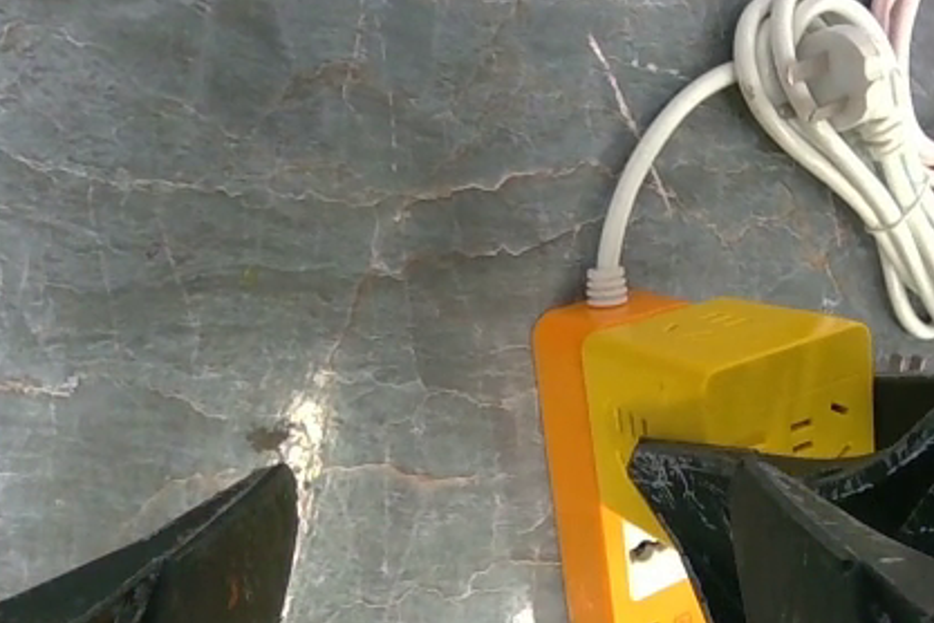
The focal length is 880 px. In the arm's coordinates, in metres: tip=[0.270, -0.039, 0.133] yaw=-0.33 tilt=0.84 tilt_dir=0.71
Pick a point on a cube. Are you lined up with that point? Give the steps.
Cube: pixel (733, 375)
Going straight down, the gripper lands at: (307, 364)
Error right in the picture ≈ 0.081 m
Error up in the picture ≈ 0.004 m
Picture right, in the arm's axes = (cos(yaw), sin(yaw)) = (cos(-0.33), sin(-0.33)) = (0.946, -0.324)
Picture up, in the arm's axes = (-sin(yaw), cos(yaw)) = (0.324, 0.946)
Move = error right · picture right + error up · picture up = 0.081 · (0.946, -0.324) + 0.004 · (0.324, 0.946) = (0.078, -0.022) m
Goal = tip + move = (0.270, -0.039) + (0.078, -0.022) = (0.348, -0.061) m
Length of the move = √(0.078² + (-0.022)²) = 0.081 m
Lined up (within 0.02 m)? 0.081 ≥ 0.02, so no
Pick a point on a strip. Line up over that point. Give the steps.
Strip: pixel (610, 588)
Going straight down, the gripper lands at: (307, 364)
Error right in the picture ≈ 0.088 m
Error up in the picture ≈ -0.079 m
Picture right, in the arm's axes = (cos(yaw), sin(yaw)) = (cos(-0.33), sin(-0.33)) = (0.946, -0.324)
Picture up, in the arm's axes = (-sin(yaw), cos(yaw)) = (0.324, 0.946)
Move = error right · picture right + error up · picture up = 0.088 · (0.946, -0.324) + (-0.079) · (0.324, 0.946) = (0.058, -0.103) m
Goal = tip + move = (0.270, -0.039) + (0.058, -0.103) = (0.328, -0.142) m
Length of the move = √(0.058² + (-0.103)²) = 0.118 m
Lined up before moving (within 0.02 m)? 0.118 ≥ 0.02, so no
